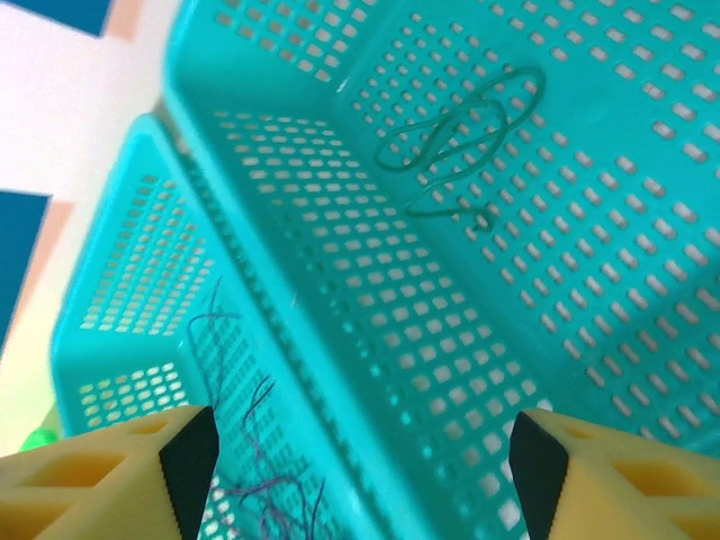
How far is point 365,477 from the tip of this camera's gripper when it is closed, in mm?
68

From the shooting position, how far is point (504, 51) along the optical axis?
0.226m

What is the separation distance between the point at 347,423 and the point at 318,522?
0.638ft

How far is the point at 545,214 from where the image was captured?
213 mm

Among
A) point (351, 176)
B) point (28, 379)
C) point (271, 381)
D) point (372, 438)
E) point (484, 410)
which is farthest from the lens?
point (28, 379)

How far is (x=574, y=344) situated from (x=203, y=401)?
0.321m

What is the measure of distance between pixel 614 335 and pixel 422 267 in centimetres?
9.2

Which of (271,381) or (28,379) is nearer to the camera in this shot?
(271,381)

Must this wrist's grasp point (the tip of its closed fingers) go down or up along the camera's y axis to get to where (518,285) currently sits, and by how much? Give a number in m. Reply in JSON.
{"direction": "up", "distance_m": 0.026}

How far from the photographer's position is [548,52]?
0.212 m

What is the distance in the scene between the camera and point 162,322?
1.329ft

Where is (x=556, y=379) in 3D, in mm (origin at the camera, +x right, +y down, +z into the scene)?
(93, 51, 206)

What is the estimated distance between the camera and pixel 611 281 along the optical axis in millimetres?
194

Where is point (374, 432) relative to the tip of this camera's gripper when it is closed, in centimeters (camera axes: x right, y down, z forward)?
(0.4, 2.1, 5.4)

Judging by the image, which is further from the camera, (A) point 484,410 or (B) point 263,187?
(B) point 263,187

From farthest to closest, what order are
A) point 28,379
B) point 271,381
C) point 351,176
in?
point 28,379 > point 271,381 > point 351,176

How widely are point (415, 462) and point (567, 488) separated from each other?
0.082 metres

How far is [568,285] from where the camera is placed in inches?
8.10

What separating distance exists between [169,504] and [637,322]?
0.623ft

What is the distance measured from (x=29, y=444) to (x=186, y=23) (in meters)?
0.426

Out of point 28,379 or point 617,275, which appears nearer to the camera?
point 617,275

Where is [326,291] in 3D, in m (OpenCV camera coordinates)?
(-0.013, 0.009, 0.186)

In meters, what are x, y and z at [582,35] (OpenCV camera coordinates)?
(0.104, -0.109, 0.203)

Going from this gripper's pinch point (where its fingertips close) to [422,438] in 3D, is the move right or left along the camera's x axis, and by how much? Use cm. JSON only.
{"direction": "right", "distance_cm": 2.1}

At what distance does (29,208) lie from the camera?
1.039 feet

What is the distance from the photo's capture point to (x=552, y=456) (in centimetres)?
7.6

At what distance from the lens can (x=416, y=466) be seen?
14.5cm
